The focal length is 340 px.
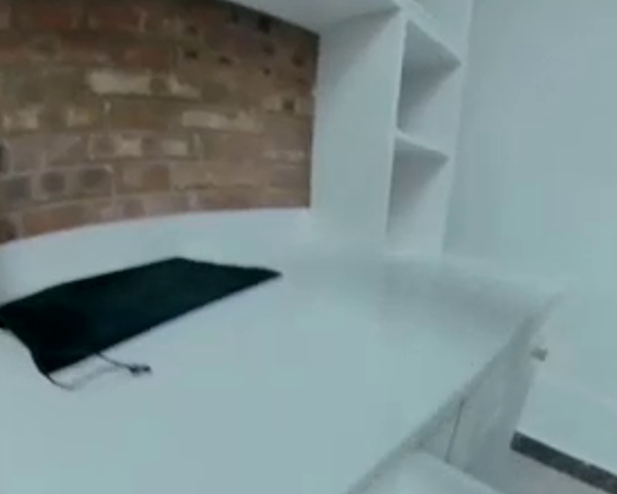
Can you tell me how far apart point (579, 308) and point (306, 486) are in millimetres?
1071

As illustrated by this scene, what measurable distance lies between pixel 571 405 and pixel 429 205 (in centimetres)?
81.4

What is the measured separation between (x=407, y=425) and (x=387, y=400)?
1.20 inches

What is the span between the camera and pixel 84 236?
56.0 centimetres

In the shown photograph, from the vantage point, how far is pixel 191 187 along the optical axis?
762 millimetres

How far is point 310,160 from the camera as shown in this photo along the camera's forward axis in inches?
38.40

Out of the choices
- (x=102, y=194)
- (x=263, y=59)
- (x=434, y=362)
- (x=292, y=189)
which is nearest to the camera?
(x=434, y=362)

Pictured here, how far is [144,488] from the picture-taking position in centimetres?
14.4

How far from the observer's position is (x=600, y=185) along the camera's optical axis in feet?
2.605

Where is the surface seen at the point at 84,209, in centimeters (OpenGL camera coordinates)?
(-41.3, 8.9, -61.7)

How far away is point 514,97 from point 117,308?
1143 millimetres

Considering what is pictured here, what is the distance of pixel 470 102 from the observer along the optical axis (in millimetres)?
1049

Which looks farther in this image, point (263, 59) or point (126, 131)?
point (263, 59)

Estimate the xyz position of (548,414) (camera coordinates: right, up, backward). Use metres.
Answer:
(0.823, -0.529, -0.878)

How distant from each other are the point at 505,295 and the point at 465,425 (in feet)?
0.931

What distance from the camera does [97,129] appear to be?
0.615m

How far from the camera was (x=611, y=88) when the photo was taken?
0.759 m

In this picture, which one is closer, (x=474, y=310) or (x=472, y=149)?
(x=474, y=310)

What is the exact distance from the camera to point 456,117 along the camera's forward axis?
86.0 centimetres

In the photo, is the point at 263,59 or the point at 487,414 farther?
the point at 263,59

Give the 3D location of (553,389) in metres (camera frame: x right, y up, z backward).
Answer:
(0.813, -0.430, -0.875)

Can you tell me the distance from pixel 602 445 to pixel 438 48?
4.238 feet

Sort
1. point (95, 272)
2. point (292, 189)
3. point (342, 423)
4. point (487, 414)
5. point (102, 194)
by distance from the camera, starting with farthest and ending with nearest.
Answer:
point (292, 189)
point (102, 194)
point (95, 272)
point (487, 414)
point (342, 423)
